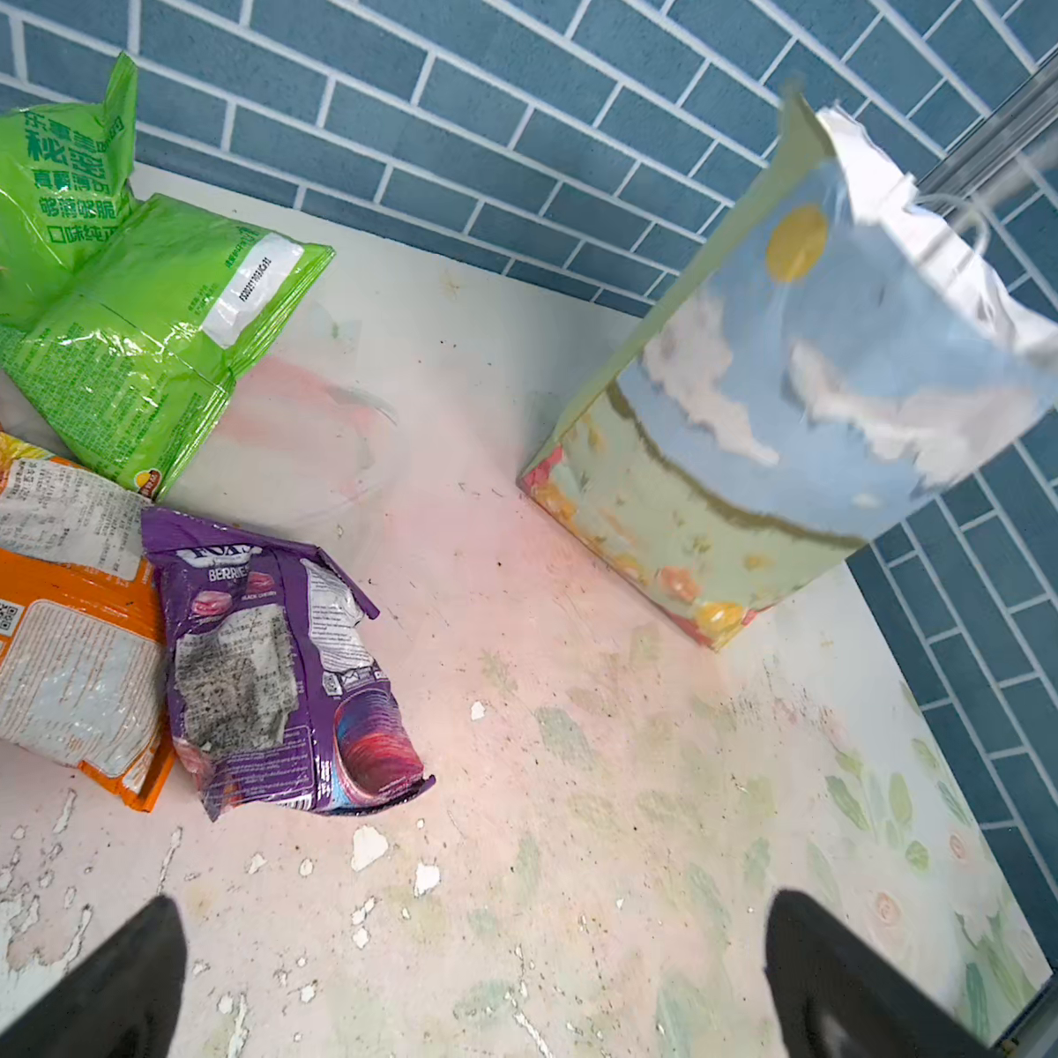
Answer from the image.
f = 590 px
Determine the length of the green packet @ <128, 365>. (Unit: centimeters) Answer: around 13.1 centimeters
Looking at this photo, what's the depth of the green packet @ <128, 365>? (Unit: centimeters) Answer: Estimated at 27.8 centimeters.
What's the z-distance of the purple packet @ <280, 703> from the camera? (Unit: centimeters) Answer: It's about 26.0 centimeters away.
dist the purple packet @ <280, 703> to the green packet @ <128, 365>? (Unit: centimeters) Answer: They're about 16.5 centimeters apart.
